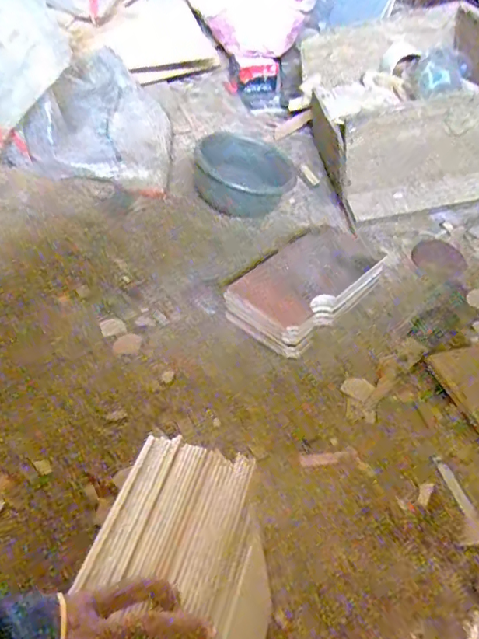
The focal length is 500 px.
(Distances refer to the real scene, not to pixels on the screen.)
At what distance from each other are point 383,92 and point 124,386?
92.1 cm

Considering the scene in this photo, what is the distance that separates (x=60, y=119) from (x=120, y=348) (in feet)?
1.657

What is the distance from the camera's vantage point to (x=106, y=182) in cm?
94.2

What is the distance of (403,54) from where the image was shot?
1.174 m

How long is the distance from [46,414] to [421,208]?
0.732 m

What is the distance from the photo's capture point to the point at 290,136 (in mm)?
1151

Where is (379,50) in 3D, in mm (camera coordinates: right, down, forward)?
(329, -629, 1176)

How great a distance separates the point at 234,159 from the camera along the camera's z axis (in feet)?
3.227

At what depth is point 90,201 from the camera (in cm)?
94.0

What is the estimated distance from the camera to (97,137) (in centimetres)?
105.6

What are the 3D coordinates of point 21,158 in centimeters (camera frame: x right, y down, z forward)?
(-42.9, -31.6, 98.8)

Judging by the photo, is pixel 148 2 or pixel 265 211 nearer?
pixel 265 211

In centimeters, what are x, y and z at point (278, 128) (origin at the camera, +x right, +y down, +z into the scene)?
(9.3, -45.4, 119.5)

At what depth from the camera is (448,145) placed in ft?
2.995

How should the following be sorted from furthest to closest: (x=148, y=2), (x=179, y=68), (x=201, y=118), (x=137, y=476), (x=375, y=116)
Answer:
(x=148, y=2) → (x=179, y=68) → (x=201, y=118) → (x=375, y=116) → (x=137, y=476)

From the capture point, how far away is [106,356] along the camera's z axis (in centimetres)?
72.8

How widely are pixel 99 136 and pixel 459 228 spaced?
74.6cm

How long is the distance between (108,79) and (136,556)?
1032 mm

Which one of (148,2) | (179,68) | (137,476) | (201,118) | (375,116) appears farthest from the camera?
(148,2)

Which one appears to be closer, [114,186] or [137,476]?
[137,476]

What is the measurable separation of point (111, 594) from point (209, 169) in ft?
2.564

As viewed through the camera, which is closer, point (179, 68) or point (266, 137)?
point (266, 137)

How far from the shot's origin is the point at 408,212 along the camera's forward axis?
930 millimetres
